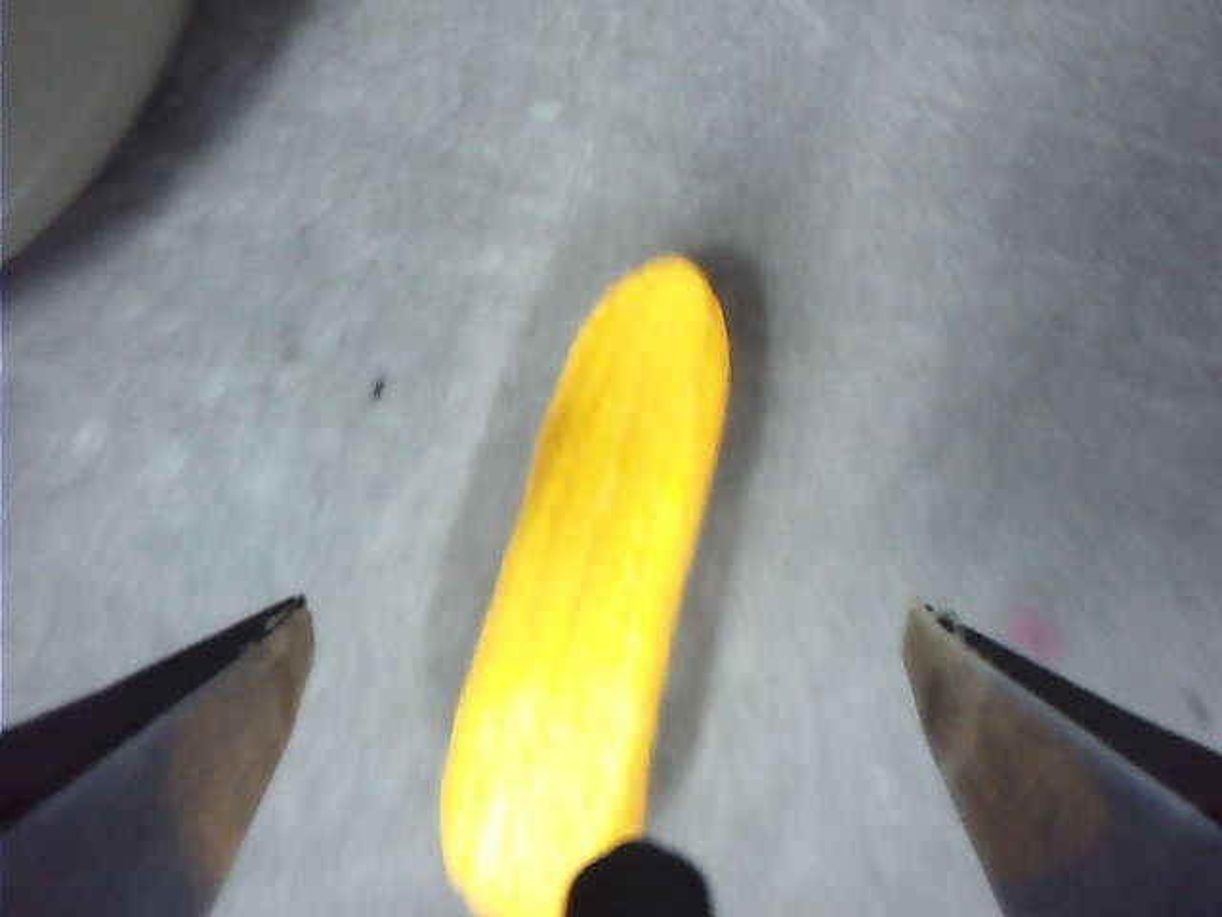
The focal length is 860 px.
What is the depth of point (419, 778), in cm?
20.6
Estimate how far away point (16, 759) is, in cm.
8.1
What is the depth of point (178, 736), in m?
0.093
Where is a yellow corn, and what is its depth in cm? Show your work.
Location: (545, 788)
Edges: (501, 571), (679, 606)
Apparent size = √((679 - 501)² + (606 - 571)²) = 181 px
Actual size ≈ 3.7 cm
Depth = focal length × actual size / apparent size = 860 × 3.7 / 181 = 17.6 cm
